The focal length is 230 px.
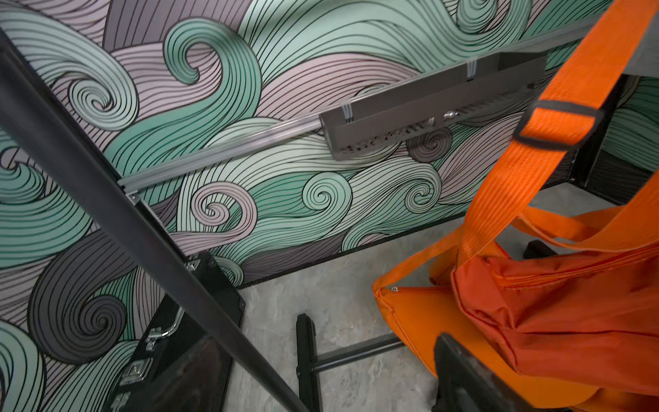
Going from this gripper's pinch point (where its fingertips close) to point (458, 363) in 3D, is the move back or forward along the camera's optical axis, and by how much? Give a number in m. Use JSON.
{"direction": "back", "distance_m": 0.017}

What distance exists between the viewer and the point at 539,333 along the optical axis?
0.225 metres

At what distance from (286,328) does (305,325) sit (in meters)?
0.072

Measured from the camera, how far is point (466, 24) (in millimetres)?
490

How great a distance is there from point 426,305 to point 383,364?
0.607 ft

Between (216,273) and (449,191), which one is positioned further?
(449,191)

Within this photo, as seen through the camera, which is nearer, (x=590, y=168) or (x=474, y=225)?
(x=474, y=225)

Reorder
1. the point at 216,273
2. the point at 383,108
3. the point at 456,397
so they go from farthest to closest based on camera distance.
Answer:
the point at 216,273 > the point at 383,108 > the point at 456,397

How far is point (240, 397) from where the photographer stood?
0.486 m

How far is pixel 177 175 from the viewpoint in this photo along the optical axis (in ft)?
1.817

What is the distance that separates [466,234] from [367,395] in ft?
1.173

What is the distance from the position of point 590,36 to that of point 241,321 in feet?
2.418

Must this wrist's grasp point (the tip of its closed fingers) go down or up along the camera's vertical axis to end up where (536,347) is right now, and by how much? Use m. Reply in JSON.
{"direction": "down", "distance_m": 0.072}

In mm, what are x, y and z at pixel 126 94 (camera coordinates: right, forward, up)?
(-396, 460, 217)

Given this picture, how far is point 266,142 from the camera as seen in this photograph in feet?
1.690

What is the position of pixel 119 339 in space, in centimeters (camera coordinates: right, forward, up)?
(-40.7, 45.6, -23.9)

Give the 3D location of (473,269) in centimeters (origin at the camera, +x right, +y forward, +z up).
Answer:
(15.6, 24.3, -5.8)

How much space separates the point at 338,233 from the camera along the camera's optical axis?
72.2 centimetres

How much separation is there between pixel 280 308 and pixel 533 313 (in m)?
0.538

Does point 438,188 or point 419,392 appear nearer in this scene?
point 419,392

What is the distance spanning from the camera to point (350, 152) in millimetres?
431

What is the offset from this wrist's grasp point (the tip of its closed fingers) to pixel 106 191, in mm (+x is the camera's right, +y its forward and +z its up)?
(-138, 50, 62)

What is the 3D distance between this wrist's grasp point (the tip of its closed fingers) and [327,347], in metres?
0.482

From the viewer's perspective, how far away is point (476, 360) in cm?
7.4

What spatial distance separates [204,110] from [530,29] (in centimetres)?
73.7

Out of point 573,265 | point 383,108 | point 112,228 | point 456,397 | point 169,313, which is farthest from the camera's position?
point 383,108

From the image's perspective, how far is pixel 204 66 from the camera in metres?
0.458
